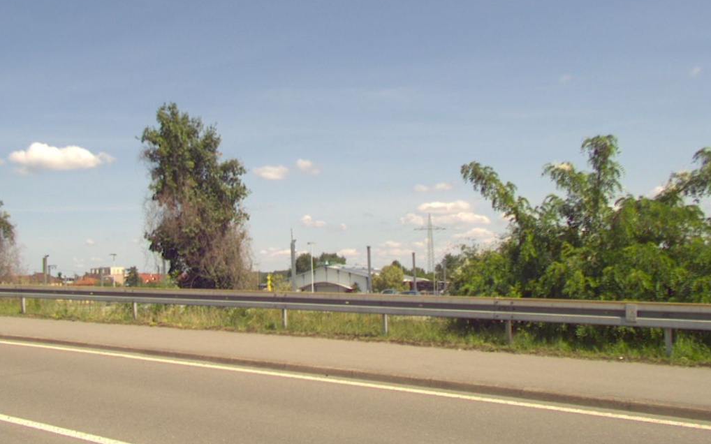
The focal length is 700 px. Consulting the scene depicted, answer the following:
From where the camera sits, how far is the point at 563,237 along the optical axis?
1161cm

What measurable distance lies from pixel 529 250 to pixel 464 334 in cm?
163

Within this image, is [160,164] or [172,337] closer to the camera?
[172,337]

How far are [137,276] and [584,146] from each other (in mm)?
9530

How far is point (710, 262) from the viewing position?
9883 millimetres

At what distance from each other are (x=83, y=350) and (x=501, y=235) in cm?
698

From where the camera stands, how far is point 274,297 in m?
12.4

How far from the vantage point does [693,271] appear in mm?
9990

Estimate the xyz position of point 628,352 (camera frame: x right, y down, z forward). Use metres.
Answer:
(3.45, 1.65, 9.59)

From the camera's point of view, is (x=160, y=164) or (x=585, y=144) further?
(x=160, y=164)

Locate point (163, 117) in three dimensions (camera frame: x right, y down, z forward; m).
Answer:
(-4.85, -2.58, 17.21)

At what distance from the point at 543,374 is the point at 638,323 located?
6.52 ft

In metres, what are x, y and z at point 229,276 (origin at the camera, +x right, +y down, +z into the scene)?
(-3.20, 1.32, 17.28)

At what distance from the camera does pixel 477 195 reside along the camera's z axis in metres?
11.4

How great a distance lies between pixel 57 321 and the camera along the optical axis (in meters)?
15.0

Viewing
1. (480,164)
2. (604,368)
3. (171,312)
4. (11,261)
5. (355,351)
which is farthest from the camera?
(11,261)

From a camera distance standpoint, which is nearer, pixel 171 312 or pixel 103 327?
pixel 103 327

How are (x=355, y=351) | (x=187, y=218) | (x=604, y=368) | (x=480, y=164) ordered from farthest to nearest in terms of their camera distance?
1. (x=187, y=218)
2. (x=480, y=164)
3. (x=355, y=351)
4. (x=604, y=368)

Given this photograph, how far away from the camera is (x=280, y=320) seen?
13084mm

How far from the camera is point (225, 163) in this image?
17.5m

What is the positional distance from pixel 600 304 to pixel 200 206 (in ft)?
33.6

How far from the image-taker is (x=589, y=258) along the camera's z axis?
1100 cm

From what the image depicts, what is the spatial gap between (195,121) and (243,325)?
7.29m
